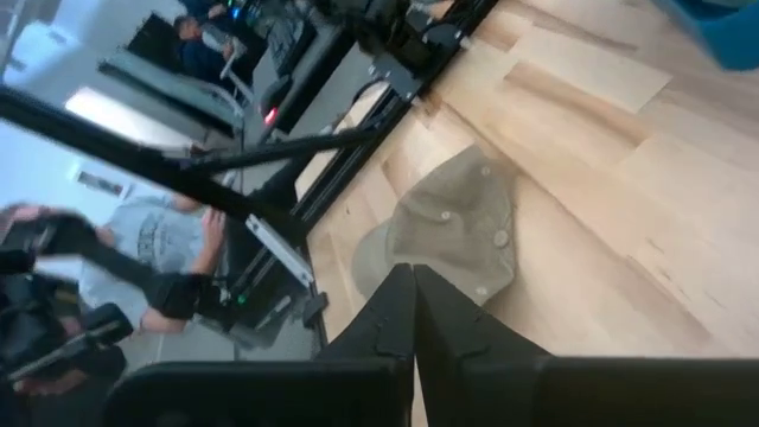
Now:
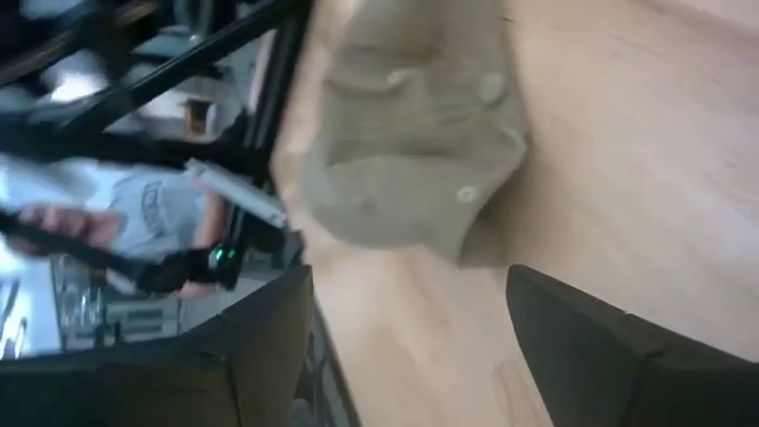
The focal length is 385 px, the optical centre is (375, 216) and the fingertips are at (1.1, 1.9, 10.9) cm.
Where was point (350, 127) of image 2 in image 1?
[411, 234]
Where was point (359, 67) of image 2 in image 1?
[426, 203]
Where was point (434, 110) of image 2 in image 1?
[465, 240]
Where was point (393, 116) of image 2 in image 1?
[439, 236]
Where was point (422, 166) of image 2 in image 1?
[454, 269]
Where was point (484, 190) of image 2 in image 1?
[490, 290]
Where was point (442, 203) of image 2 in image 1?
[466, 293]
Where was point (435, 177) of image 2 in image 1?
[462, 277]
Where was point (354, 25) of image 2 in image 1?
[427, 179]
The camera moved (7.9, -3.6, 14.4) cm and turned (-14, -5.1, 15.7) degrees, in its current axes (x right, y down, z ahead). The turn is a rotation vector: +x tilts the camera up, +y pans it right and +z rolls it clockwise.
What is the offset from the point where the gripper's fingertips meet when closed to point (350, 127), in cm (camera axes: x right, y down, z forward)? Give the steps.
In image 1: (411, 234)
Lens distortion: small
With the camera's turn undone = (411, 234) rotated by (14, 5.1, -15.7) degrees = (437, 124)
Disparity in x = 437 - 350 = 87 px
Pixels from centre = 437 - 375 = 62 px
Depth = (focal length * move right - pixels from centre * move ahead) / disparity = (385 * 7.9 - 62 * 14.4) / 87 = (3041.5 - 892.8) / 87 = 2148.7 / 87 = 24.7 cm
Right of the camera = (x - centre x) * depth / focal length = (350 - 375) * 24.7 / 385 = -1.6 cm
Down from the camera = (y - centre y) * depth / focal length = (127 - 216) * 24.7 / 385 = -5.7 cm
Offset = (right, down, depth) - fingertips = (-1.6, -5.7, 24.7) - (1.1, 1.9, 10.9) = (-2.7, -7.6, 13.8) cm
If I closed now, would that point be between the fingertips? no
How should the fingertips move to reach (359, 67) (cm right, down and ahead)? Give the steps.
In image 1: (426, 203)
Lens distortion: small
With the camera's turn undone = (426, 203) rotated by (14, 5.1, -15.7) degrees = (445, 87)
Disparity in x = 445 - 359 = 86 px
Pixels from centre = 445 - 375 = 70 px
Depth = (focal length * move right - pixels from centre * move ahead) / disparity = (385 * 7.9 - 70 * 14.4) / 86 = (3041.5 - 1008) / 86 = 2033.5 / 86 = 23.6 cm
Right of the camera = (x - centre x) * depth / focal length = (359 - 375) * 23.6 / 385 = -1.0 cm
Down from the camera = (y - centre y) * depth / focal length = (67 - 216) * 23.6 / 385 = -9.1 cm
Offset = (right, down, depth) - fingertips = (-1.0, -9.1, 23.6) - (1.1, 1.9, 10.9) = (-2.1, -11.0, 12.7) cm
If I closed now, would that point be between the fingertips? no
